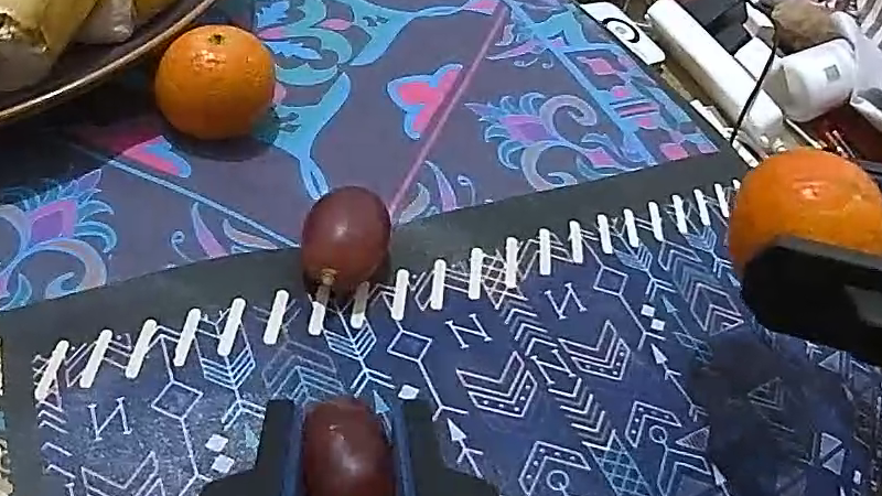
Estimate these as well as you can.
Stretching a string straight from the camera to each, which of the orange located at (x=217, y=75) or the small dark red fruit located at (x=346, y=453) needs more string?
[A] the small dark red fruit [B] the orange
B
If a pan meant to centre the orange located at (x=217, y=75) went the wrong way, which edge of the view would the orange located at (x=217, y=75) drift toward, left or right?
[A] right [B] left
B
